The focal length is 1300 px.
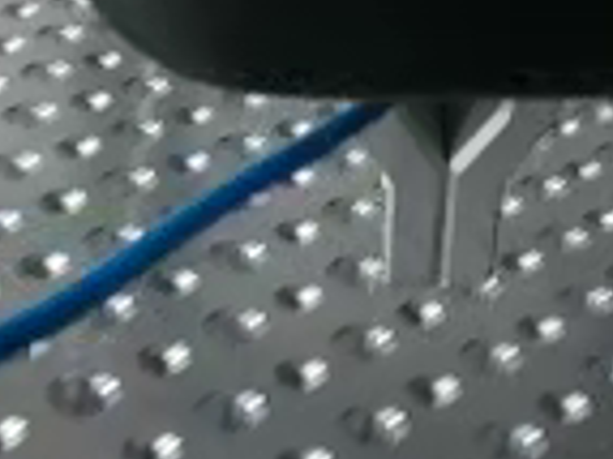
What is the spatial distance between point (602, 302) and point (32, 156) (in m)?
0.103

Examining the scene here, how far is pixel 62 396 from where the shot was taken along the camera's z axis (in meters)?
0.175

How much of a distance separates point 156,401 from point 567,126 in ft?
0.456

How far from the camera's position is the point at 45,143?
23.4 cm

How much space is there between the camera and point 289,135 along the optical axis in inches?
10.02

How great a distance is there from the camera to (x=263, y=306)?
7.93 inches

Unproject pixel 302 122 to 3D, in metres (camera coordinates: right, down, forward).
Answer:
(-0.001, -0.021, 0.260)

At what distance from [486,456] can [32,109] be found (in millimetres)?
116

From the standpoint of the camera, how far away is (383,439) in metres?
0.179

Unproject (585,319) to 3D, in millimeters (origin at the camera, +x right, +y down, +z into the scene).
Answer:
(46, 15, 214)

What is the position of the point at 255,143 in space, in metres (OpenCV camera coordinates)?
(-0.010, -0.017, 0.250)

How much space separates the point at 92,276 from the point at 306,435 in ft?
0.145

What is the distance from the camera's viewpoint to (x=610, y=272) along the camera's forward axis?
0.231 metres

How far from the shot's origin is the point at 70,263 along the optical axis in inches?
7.99

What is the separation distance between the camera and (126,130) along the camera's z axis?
0.811 feet

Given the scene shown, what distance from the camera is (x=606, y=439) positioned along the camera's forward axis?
18.7 cm
